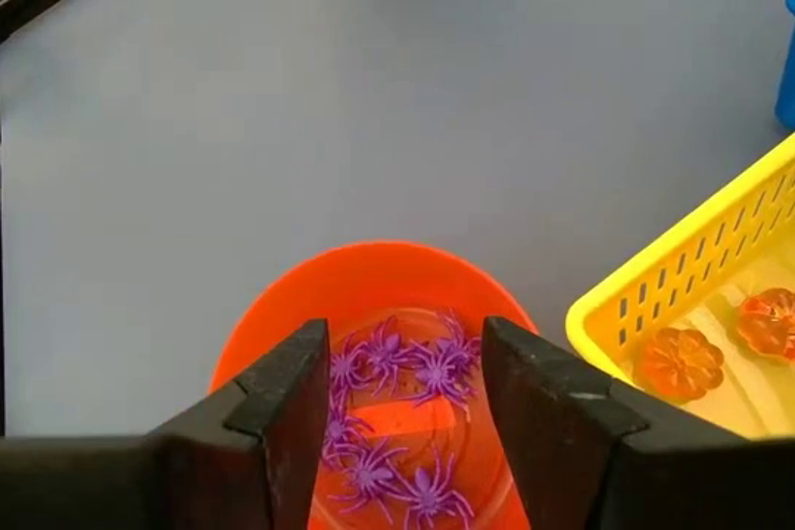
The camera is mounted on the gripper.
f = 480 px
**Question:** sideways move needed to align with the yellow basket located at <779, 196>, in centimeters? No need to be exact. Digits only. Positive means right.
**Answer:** 12

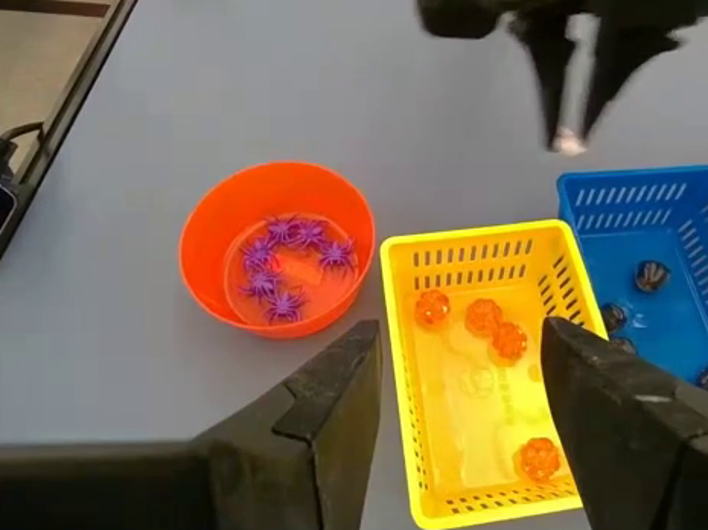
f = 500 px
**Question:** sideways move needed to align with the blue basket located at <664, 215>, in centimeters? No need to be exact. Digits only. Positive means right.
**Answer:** 17

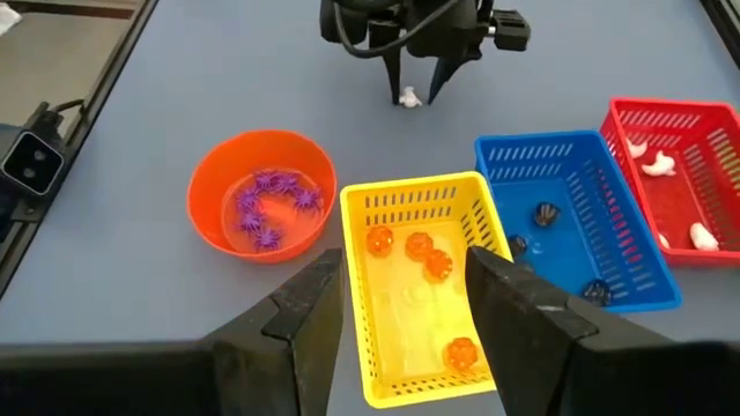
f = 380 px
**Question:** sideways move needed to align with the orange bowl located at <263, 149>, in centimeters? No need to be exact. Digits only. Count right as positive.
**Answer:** -11

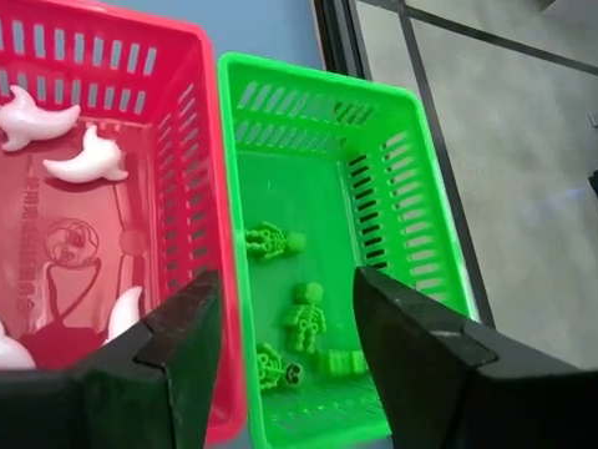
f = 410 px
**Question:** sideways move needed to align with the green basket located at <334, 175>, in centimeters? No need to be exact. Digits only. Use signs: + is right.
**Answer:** 4

